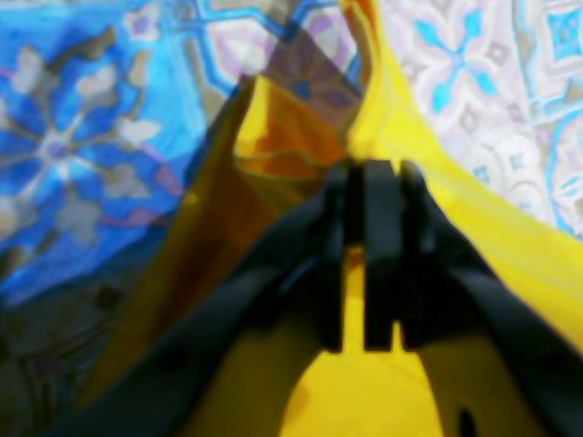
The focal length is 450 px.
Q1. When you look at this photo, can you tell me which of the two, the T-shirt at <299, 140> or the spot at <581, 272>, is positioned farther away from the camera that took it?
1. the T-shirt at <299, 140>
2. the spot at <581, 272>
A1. 2

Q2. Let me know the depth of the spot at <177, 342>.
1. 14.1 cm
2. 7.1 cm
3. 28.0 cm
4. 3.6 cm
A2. 2

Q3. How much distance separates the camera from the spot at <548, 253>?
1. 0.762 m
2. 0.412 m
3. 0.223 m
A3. 3

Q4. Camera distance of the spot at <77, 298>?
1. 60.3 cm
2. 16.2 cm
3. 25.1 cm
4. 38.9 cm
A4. 2

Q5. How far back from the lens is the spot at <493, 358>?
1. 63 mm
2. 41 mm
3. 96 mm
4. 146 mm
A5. 1

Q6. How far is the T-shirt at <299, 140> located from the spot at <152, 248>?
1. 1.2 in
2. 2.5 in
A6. 2

